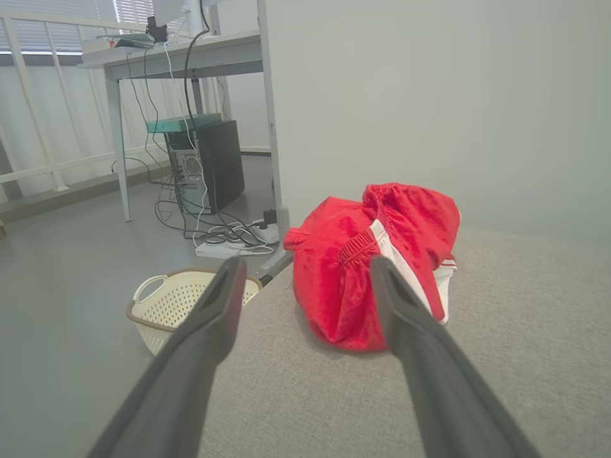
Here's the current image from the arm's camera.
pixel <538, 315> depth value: 11.2 inches.
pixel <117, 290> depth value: 41.3 inches.
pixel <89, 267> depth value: 48.1 inches.
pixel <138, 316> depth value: 28.9 inches.
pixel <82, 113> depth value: 74.7 inches.
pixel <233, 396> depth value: 10.3 inches.
